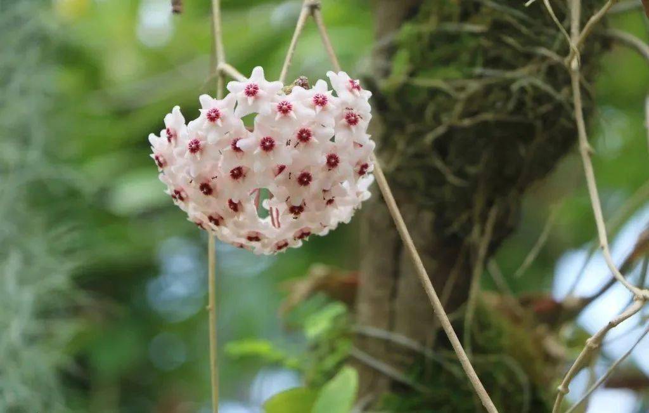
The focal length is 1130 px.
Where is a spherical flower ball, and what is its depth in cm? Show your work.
Location: (269, 160)
Opposite edges: (160, 180), (372, 143)
Size in pixels = √((372 − 160)² + (180 − 143)²) = 215 px
Real size ≈ 8.2 cm
Depth = focal length × real size / size in pixels = 1130 × 8.2 / 215 = 43.1 cm
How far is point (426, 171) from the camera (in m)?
0.566
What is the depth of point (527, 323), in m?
0.624
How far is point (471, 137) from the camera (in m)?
0.555
